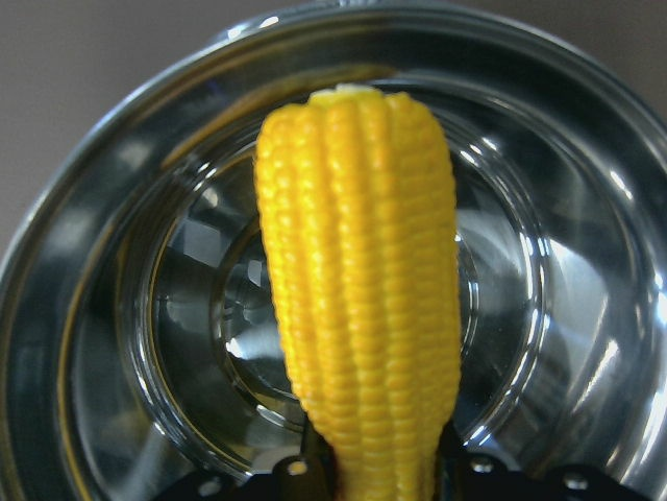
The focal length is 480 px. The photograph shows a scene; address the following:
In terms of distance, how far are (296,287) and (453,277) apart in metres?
0.042

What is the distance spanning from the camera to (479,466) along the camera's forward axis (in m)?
0.112

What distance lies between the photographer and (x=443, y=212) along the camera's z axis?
0.399ft

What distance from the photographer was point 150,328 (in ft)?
0.712

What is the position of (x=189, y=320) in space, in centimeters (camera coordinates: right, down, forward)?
(-7.1, 3.4, 23.2)

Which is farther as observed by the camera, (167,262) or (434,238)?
(167,262)

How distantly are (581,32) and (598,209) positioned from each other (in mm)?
157

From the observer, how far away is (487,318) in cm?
23.4

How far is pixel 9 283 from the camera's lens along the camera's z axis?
15.6cm

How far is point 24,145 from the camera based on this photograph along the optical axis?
248 mm

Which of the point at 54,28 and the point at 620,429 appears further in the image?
the point at 54,28

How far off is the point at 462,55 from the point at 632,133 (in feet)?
0.200

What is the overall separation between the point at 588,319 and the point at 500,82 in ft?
0.346

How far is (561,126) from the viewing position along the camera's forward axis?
0.527 ft

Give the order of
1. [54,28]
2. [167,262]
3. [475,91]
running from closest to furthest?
[475,91] → [167,262] → [54,28]

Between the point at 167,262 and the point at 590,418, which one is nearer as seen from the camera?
the point at 590,418

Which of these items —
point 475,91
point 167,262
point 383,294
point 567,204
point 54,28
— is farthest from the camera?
point 54,28

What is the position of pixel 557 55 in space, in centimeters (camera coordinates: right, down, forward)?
(6.6, -5.8, 14.5)

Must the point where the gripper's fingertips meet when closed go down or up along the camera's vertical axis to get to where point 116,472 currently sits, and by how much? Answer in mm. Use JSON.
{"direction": "down", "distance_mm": 30}

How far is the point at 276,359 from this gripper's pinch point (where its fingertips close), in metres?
0.093

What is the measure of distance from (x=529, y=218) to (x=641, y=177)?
0.047 metres

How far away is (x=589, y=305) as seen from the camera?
0.197 metres

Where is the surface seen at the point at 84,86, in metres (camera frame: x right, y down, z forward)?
(-0.130, -0.084, 0.246)

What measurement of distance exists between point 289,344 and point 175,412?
120 mm

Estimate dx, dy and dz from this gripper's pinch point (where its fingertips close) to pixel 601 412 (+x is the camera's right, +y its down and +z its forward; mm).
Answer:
(94, 7, 32)

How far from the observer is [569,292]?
8.04 inches

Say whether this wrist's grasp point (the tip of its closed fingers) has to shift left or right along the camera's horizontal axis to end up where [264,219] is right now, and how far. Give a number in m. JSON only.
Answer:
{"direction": "left", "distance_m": 0.031}
